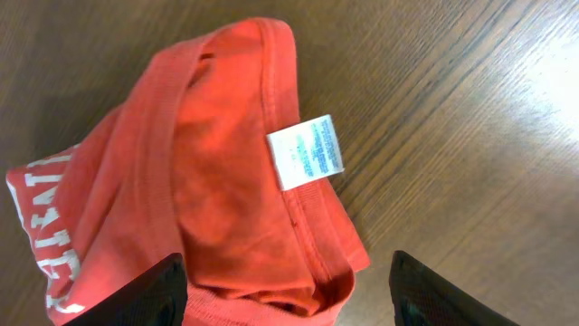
- Which way must you shift to be aligned with the orange-red T-shirt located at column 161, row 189: left or right?
- left
- At what distance from the camera does the orange-red T-shirt appear? Roughly is fine. Write numbers in words.
- one hundred sixty millimetres
